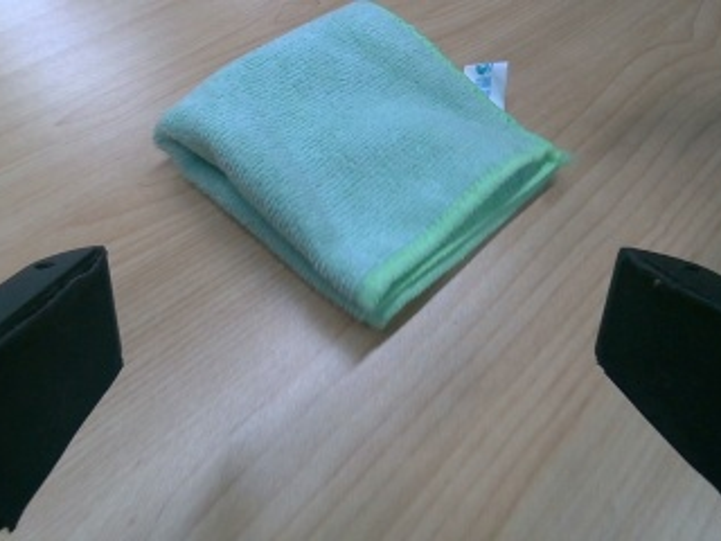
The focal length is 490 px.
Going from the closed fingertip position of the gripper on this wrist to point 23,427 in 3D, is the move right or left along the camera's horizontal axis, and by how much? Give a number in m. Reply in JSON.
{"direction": "left", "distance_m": 0.041}

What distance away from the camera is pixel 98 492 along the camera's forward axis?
0.137 meters

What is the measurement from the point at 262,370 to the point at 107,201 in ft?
0.318

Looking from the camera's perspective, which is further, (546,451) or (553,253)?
(553,253)

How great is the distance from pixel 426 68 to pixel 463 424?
5.72 inches

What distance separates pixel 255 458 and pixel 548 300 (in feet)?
0.388

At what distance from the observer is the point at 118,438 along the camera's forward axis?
0.477ft

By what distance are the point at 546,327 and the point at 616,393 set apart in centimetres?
3.0

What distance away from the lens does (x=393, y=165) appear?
7.36 inches

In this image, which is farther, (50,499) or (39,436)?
(50,499)

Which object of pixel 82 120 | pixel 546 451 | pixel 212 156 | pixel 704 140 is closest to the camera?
pixel 546 451

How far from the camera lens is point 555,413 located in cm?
16.4

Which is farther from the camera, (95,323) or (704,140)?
(704,140)

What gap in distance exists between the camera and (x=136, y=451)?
14.4 cm

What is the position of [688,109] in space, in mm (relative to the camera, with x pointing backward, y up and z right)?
(-254, 80, 163)

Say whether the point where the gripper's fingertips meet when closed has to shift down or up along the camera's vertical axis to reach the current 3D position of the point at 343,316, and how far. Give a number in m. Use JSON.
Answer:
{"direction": "down", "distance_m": 0.021}

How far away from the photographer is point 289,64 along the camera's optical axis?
196mm

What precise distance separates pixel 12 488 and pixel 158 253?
130 mm

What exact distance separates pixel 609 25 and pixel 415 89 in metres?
0.155

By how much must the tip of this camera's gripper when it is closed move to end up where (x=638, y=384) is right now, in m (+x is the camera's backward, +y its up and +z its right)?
(0.027, -0.023, 0.047)

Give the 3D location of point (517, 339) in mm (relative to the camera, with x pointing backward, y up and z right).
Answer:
(-177, -24, 55)

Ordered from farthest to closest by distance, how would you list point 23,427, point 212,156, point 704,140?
1. point 704,140
2. point 212,156
3. point 23,427

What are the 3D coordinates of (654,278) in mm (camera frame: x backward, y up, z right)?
(-76, -1, 44)

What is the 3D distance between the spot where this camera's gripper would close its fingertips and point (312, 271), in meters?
0.069

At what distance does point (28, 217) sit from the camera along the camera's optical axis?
7.20 inches

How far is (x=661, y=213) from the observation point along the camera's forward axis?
215 mm

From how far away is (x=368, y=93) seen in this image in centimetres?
20.3
